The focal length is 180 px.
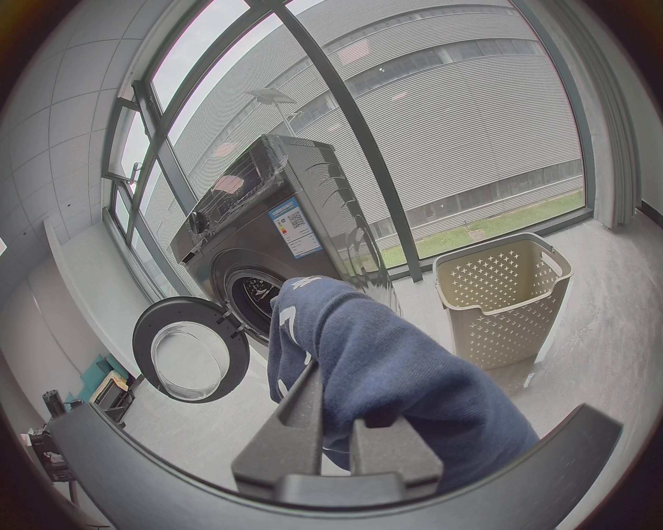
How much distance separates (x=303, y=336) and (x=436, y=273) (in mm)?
547

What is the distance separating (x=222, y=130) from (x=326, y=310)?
1.570 metres

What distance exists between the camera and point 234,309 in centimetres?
59.2

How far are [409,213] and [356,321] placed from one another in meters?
1.050

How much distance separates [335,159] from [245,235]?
392 mm

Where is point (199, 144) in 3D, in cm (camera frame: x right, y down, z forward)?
(-108.5, -97.7, 107.5)

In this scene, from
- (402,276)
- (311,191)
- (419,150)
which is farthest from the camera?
(402,276)

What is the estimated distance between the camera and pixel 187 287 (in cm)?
219.0

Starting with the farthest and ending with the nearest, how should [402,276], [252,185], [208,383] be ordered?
[402,276] > [208,383] > [252,185]

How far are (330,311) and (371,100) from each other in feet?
3.534

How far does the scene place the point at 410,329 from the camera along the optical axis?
6.7 centimetres

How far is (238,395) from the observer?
837mm

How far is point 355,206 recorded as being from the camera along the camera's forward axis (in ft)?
1.935

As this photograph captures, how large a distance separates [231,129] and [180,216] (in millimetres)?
1127

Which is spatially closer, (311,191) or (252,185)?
(252,185)

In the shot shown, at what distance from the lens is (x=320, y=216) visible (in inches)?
13.49

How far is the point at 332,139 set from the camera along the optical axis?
84.4 centimetres

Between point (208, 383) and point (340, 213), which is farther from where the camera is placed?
point (208, 383)

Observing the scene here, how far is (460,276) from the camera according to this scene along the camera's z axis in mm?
545

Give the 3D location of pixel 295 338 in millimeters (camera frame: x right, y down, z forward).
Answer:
(-20, 41, 92)

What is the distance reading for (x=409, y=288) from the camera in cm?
101.5

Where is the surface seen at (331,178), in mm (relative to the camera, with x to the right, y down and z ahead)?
(-3, -235, 464)

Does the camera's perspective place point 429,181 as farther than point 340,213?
Yes
